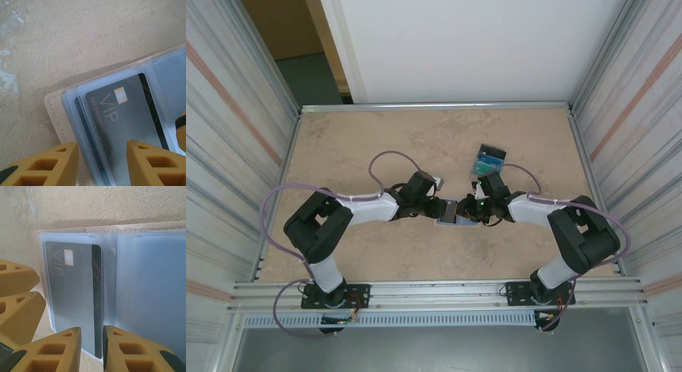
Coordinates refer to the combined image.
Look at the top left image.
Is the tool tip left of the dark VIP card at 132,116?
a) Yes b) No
a
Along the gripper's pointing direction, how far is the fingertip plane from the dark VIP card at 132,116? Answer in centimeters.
2.4 cm.
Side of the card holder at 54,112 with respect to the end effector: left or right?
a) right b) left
b
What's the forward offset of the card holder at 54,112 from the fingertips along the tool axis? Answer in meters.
0.015 m.
